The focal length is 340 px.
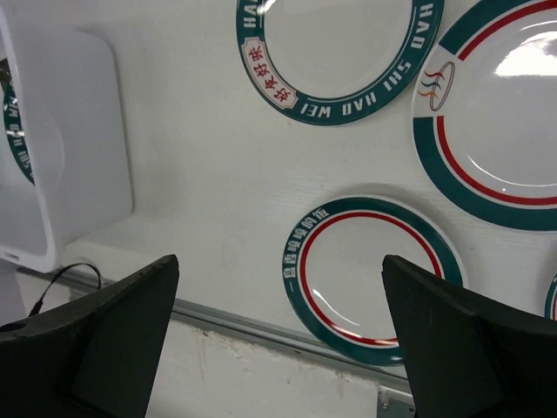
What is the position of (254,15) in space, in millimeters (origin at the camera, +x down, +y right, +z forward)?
(-204, -29, 354)

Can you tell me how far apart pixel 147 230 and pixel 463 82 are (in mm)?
459

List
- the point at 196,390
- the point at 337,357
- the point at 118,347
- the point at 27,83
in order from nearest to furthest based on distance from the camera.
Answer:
the point at 118,347 → the point at 27,83 → the point at 337,357 → the point at 196,390

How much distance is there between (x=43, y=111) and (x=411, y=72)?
1.257 feet

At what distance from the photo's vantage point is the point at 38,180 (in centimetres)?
37.6

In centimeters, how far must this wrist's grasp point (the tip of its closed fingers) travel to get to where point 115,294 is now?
6.8

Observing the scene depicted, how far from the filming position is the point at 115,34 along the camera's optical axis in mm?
458

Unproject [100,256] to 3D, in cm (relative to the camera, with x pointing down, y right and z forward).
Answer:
(8.0, -32.5, 60.7)

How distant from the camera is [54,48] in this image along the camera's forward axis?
1.249 ft

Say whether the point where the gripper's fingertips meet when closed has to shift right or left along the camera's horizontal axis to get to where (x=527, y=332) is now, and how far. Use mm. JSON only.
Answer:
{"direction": "right", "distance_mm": 49}

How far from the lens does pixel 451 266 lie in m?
0.327

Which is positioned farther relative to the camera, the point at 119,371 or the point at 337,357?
the point at 337,357

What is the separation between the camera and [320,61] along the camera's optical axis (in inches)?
13.51

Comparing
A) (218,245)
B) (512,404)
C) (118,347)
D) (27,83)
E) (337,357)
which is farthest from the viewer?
(218,245)

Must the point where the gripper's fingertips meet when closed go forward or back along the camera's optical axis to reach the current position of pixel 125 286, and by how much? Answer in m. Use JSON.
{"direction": "back", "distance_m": 0.043}

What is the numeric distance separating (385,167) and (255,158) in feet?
0.498

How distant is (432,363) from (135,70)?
19.40 inches

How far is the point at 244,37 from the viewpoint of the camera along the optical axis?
0.360 meters

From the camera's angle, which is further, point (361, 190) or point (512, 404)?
point (361, 190)

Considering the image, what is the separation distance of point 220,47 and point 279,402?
48.0cm

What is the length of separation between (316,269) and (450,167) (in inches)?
7.29

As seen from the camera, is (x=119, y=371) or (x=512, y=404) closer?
(x=512, y=404)

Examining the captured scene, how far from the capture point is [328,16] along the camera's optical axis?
0.328 metres

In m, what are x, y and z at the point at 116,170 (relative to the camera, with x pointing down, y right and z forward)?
(-0.058, -0.234, 0.478)

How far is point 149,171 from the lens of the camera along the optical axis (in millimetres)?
496

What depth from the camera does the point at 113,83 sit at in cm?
46.2

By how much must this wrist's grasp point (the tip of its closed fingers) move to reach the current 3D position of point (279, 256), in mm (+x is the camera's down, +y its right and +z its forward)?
(33, -2, 282)
